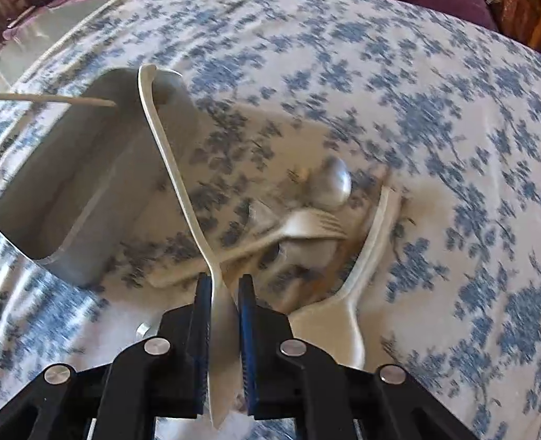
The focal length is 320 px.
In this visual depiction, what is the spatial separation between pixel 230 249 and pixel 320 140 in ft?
0.419

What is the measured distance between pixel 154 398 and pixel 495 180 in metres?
0.312

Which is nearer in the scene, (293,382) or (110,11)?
(293,382)

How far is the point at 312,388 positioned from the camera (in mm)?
67

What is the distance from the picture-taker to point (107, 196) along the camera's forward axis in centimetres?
21.3

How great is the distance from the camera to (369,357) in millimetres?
194

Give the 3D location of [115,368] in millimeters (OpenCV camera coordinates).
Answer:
(-36, 37, 66)

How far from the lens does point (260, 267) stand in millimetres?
231

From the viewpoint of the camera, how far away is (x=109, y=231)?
229 millimetres

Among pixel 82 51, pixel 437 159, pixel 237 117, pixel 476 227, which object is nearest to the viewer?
pixel 476 227

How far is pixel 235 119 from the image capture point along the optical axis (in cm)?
30.1

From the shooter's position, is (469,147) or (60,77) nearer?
(469,147)

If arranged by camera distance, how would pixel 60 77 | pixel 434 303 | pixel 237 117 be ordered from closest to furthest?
pixel 434 303, pixel 237 117, pixel 60 77

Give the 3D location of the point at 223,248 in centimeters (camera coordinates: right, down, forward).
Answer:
(-3.5, 2.1, 23.9)

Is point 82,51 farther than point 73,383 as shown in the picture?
Yes

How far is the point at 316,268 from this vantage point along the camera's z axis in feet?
0.739

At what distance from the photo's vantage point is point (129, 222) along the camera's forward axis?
0.251 meters

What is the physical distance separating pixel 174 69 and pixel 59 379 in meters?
0.385

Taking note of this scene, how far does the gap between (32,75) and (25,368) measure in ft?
1.715

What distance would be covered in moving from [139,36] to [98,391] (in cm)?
52.7

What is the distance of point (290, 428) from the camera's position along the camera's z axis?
175mm

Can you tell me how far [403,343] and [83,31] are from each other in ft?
2.331

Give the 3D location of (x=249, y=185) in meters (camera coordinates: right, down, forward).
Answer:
(-0.017, -0.029, 0.264)
